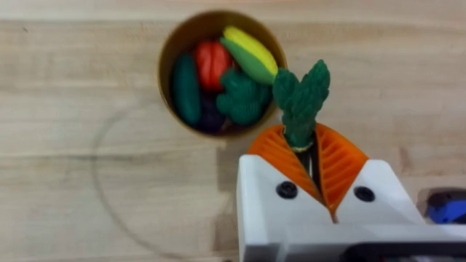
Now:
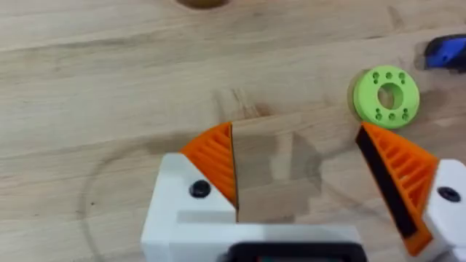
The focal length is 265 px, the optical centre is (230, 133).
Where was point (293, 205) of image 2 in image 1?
out of view
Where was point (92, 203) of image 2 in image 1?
out of view
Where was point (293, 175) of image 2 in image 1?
out of view
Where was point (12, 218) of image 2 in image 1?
out of view
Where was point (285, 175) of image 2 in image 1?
out of view
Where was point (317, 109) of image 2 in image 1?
out of view
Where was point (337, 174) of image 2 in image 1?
out of view
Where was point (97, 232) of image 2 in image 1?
out of view
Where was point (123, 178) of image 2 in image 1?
out of view
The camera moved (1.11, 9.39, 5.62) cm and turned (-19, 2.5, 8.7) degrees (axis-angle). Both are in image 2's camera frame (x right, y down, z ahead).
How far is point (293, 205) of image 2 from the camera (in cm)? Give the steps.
Same point in image 1: out of view, so can't triangulate
Depth by eye ≈ 37.5 cm
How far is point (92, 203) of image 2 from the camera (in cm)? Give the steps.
Same point in image 1: out of view, so can't triangulate
Depth by eye ≈ 35.3 cm
